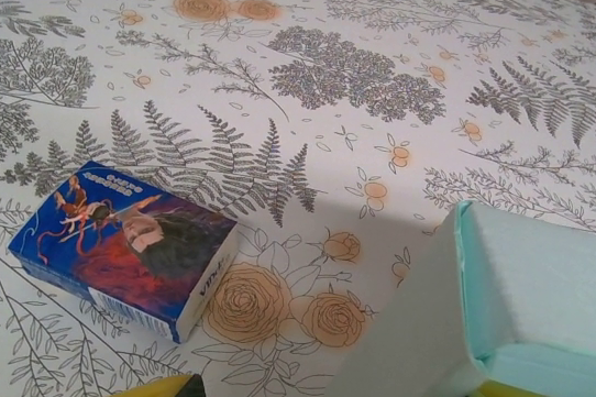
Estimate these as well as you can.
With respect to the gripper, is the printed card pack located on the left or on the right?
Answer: The answer is left.
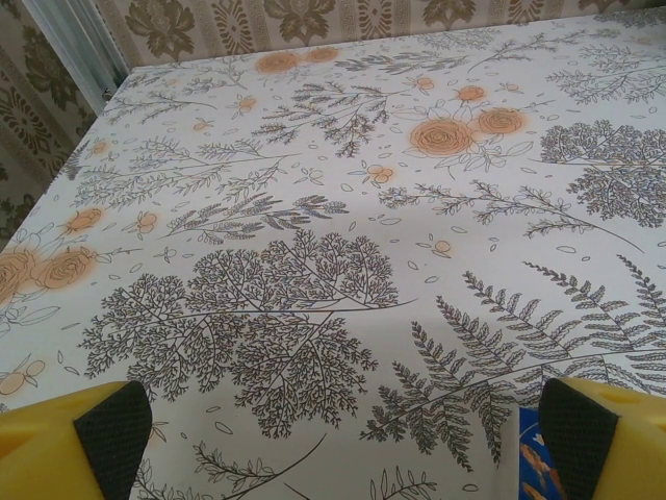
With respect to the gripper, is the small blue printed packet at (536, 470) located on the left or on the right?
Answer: The answer is right.
